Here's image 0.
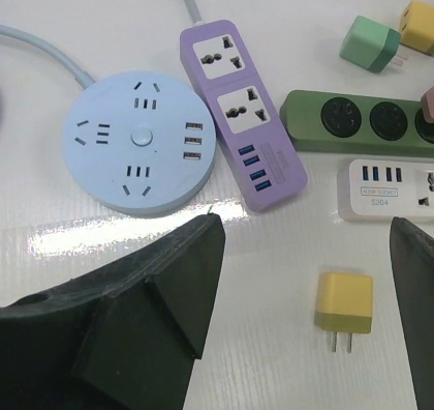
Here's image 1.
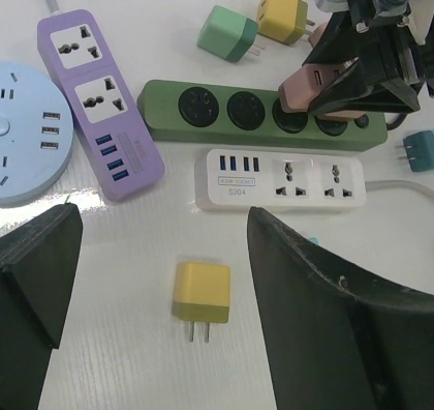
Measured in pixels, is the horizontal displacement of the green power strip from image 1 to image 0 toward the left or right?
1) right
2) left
1) right
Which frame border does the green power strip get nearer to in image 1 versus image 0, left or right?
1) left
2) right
1) left
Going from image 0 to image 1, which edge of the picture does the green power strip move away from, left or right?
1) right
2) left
1) right
